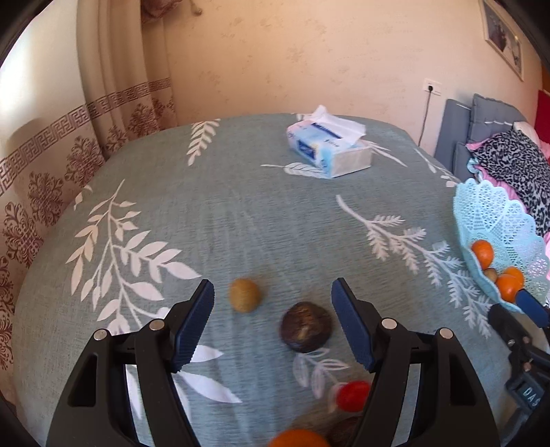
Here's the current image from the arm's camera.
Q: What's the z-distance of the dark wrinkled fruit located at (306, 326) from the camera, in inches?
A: 5.3 inches.
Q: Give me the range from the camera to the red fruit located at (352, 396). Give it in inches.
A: 3.9 inches, roughly.
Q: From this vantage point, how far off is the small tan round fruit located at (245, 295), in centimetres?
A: 15.9 centimetres or so.
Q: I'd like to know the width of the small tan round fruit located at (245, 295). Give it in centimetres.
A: Just about 2.6 centimetres.
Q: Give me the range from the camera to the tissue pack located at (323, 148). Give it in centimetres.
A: The depth is 28.3 centimetres.
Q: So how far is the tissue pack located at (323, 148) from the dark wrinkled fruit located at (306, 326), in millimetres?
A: Best guess: 240 millimetres.
